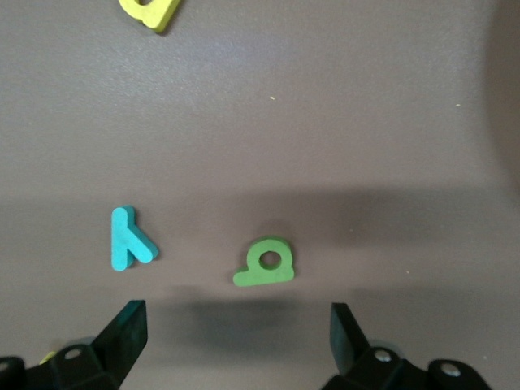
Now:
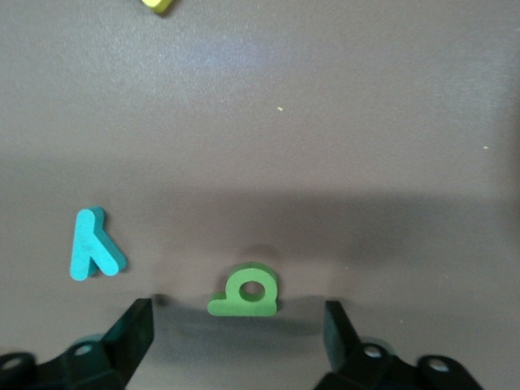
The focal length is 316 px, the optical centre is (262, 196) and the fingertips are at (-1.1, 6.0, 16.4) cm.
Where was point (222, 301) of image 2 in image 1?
[245, 272]
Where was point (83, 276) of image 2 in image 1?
[123, 266]
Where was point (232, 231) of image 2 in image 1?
[246, 210]
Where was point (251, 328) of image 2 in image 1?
[273, 297]
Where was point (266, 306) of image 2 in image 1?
[284, 272]
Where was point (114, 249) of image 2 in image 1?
[147, 240]
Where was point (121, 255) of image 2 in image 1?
[153, 244]
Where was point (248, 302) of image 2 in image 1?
[268, 270]
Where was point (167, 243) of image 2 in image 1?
[191, 229]
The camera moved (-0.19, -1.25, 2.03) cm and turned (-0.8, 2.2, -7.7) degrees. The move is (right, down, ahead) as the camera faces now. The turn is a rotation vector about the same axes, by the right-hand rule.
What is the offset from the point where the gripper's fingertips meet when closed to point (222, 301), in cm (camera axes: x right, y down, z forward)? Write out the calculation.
Same point in image 1: (245, 272)
Lens distortion: small
Corrected for the turn = (245, 272) rotated by (0.8, -2.2, 7.7) degrees = (223, 264)
Shift in y = 264 - 301 = -37 px
Pixels from centre = 264 - 196 = 68 px
Depth = (focal length × move down - pixels from centre × move ahead) / shift = (316 × (-1.25) - 68 × 2.03) / (-37) = (-395 - 138.04) / (-37) = -533.04 / (-37) = 14.4 cm
Right of the camera = (x - centre x) × depth / focal length = (222 - 262) × 14.4 / 316 = -1.8 cm
Down from the camera = (y - centre y) × depth / focal length = (301 - 196) × 14.4 / 316 = 4.8 cm
From the fingertips = (right, down, depth) - fingertips = (-1.8, 4.8, 14.4) - (-1.1, 6.0, 16.4) = (-0.7, -1.2, -2.0) cm
Between the fingers? maybe
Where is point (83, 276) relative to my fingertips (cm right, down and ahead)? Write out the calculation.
Same point in image 1: (123, 266)
Lens distortion: small
Corrected for the turn = (123, 266) rotated by (0.8, -2.2, 7.7) degrees = (101, 242)
Shift in y = 242 - 276 = -34 px
Pixels from centre = 242 - 196 = 46 px
Depth = (focal length × move down - pixels from centre × move ahead) / shift = (316 × (-1.25) - 46 × 2.03) / (-34) = (-395 - 93.38) / (-34) = -488.38 / (-34) = 14.4 cm
Right of the camera ≈ -8.3 cm
Down from the camera ≈ 3.7 cm
From the fingertips = (right, down, depth) - fingertips = (-8.3, 3.7, 14.4) - (-1.1, 6.0, 16.4) = (-7.2, -2.3, -2.0) cm
Between the fingers? no
